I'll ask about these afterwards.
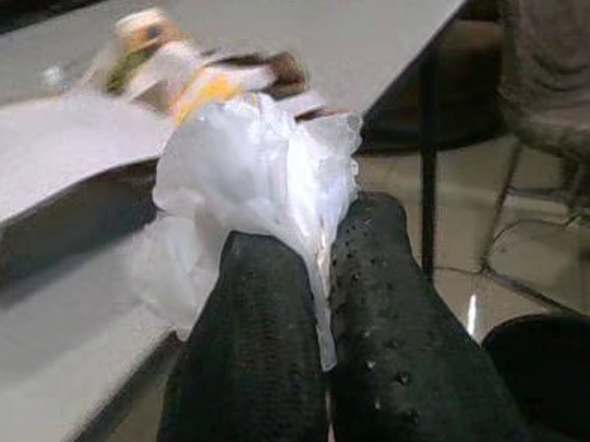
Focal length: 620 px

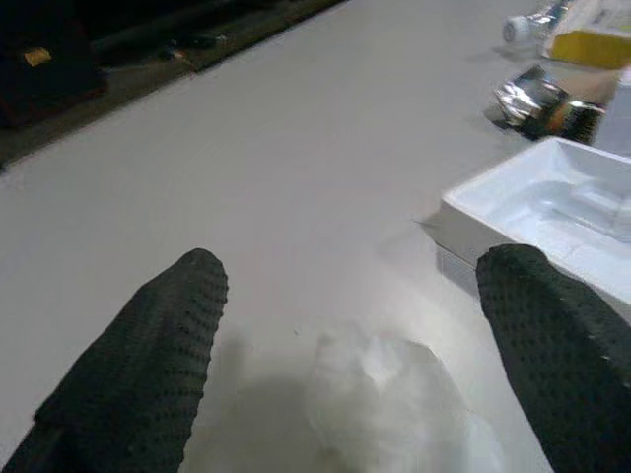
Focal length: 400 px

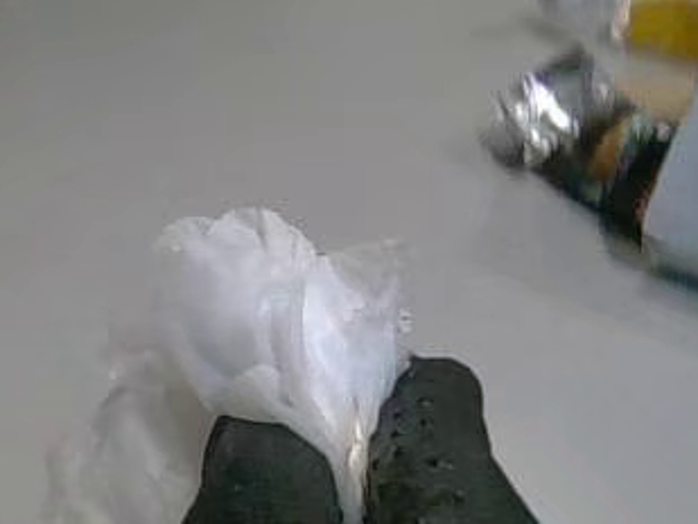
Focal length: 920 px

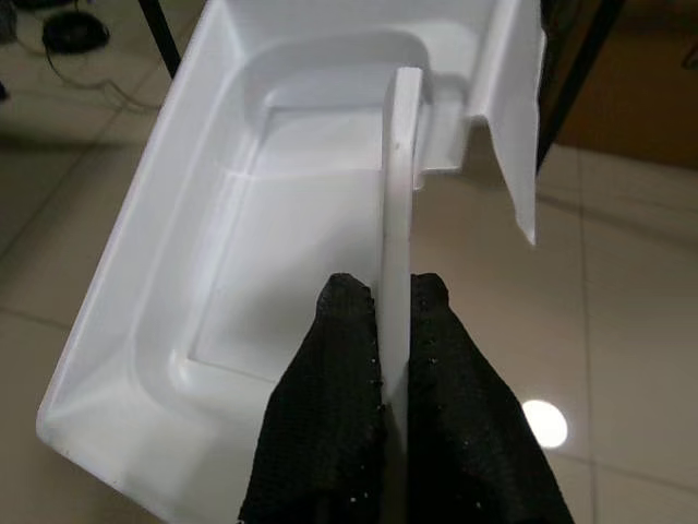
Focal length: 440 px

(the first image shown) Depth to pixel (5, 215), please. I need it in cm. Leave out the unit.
30.7

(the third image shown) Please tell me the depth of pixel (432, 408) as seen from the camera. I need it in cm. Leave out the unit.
8.2

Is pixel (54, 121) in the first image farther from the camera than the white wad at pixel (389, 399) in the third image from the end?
yep

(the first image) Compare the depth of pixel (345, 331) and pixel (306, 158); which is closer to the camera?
pixel (345, 331)

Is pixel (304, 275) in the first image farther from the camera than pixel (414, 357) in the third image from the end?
nope

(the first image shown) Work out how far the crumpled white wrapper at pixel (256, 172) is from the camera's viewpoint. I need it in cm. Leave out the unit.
9.1

